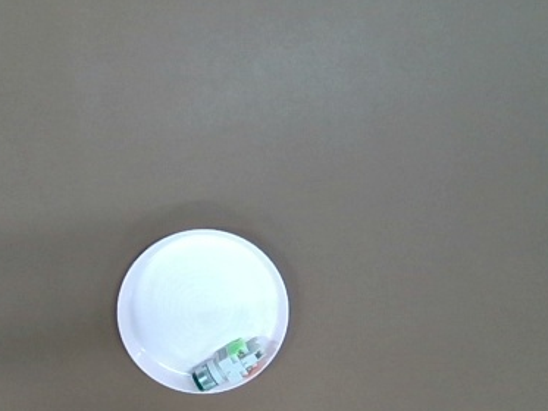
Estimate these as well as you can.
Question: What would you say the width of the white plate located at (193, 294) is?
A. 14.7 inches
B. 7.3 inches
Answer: B

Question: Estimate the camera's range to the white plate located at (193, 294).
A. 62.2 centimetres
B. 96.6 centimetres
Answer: A

